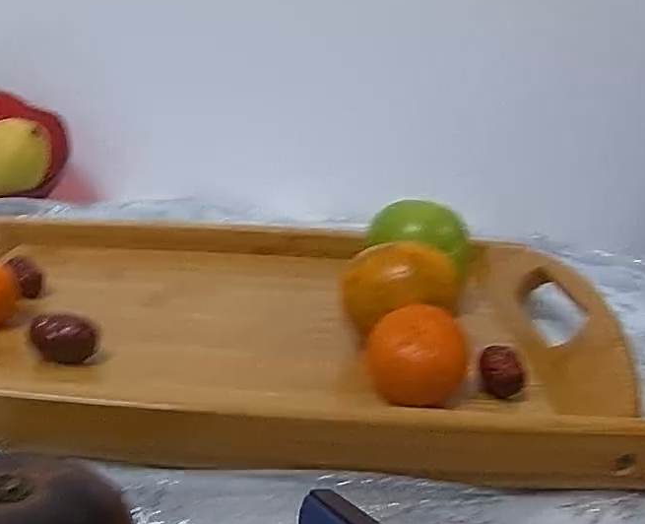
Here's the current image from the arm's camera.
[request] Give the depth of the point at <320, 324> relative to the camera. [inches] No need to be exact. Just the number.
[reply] 14
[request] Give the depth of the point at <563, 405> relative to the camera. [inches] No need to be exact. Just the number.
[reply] 11
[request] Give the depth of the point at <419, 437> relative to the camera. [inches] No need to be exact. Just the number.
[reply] 9
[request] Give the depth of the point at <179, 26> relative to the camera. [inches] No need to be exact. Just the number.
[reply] 30
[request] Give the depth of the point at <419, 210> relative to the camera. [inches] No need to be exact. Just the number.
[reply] 15
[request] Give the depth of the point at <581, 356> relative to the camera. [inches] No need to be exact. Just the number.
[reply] 12
